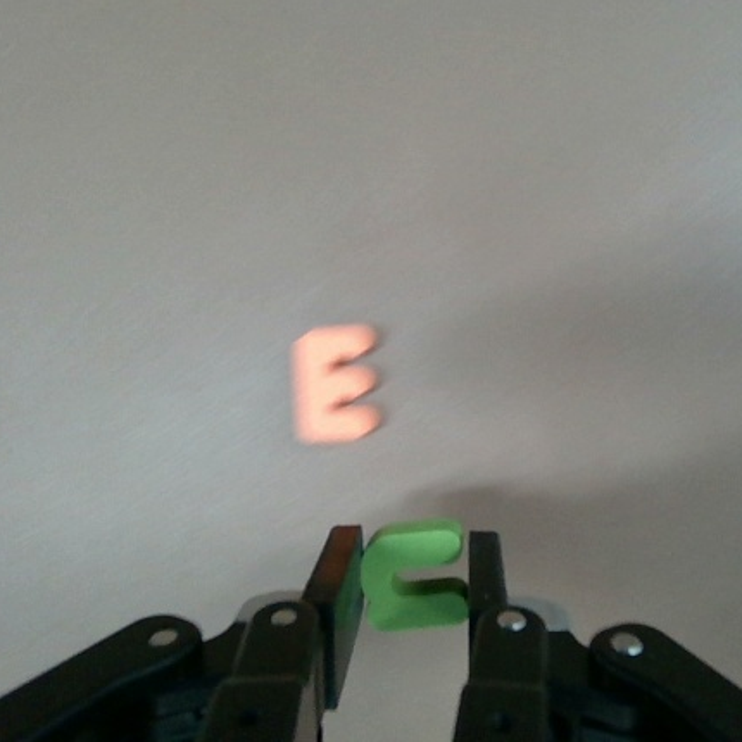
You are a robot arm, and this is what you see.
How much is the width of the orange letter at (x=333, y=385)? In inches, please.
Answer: It's about 1 inch across.
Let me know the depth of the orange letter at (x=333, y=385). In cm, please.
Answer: It's roughly 20 centimeters from the lens.
